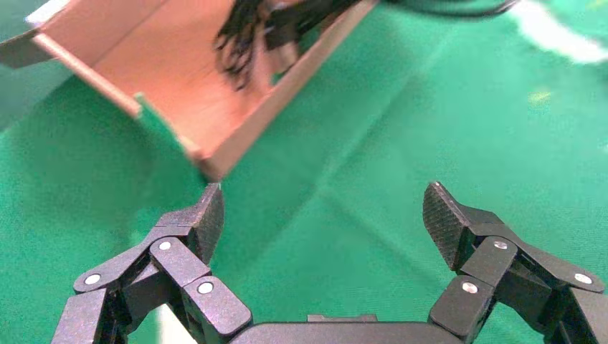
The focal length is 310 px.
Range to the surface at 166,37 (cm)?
Its depth is about 30.4 cm.
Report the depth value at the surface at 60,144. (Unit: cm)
Roughly 27.4 cm from the viewpoint.
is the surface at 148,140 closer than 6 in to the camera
Nope.
